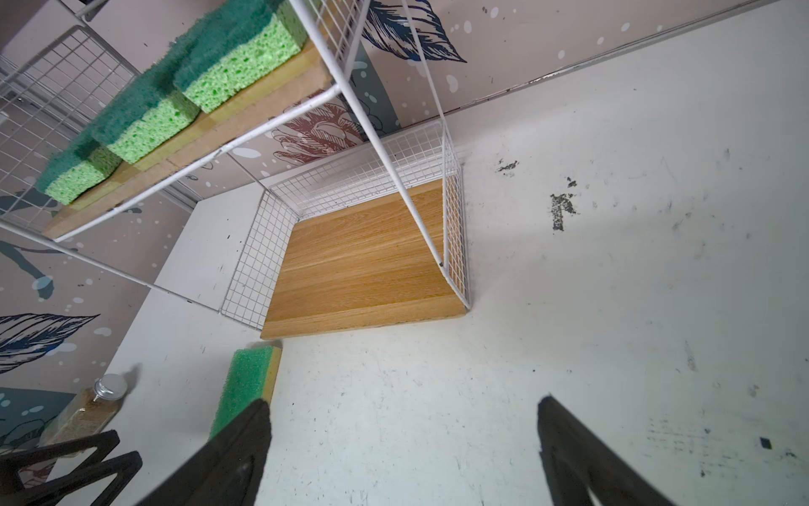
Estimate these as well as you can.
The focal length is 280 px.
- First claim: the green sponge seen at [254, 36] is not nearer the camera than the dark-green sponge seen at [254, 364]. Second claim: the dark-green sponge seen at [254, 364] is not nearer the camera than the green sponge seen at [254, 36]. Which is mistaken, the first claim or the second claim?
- the first claim
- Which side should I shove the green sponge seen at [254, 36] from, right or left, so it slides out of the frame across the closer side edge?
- right
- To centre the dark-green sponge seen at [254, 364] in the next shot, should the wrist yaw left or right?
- left
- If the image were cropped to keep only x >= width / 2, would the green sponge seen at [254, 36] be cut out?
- yes
